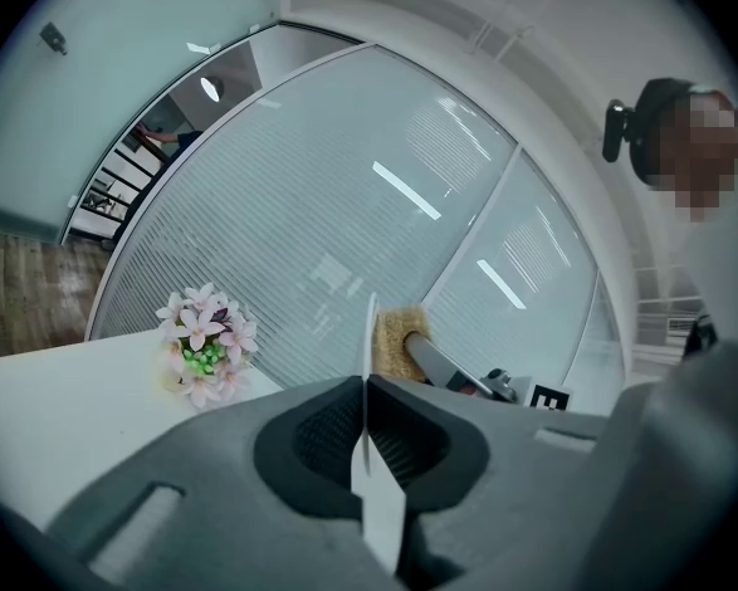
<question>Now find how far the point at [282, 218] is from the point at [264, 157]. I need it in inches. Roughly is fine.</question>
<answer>11 in.</answer>
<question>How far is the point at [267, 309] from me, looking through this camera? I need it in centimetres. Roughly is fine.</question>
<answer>56 cm.</answer>
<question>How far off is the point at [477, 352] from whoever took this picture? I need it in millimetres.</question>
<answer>684 mm.</answer>
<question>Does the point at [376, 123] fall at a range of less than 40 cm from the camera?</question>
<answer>No.</answer>
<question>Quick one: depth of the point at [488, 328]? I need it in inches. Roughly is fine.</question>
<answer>27 in.</answer>
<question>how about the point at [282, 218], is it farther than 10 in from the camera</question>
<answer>Yes.</answer>
